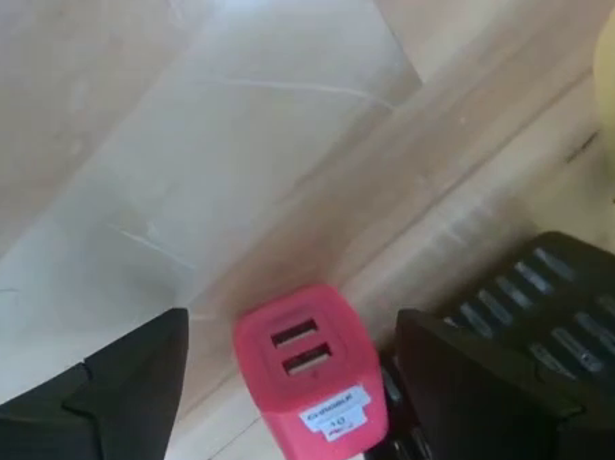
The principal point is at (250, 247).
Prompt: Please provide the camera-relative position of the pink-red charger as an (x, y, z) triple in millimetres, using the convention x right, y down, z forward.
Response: (13, 32, 110)

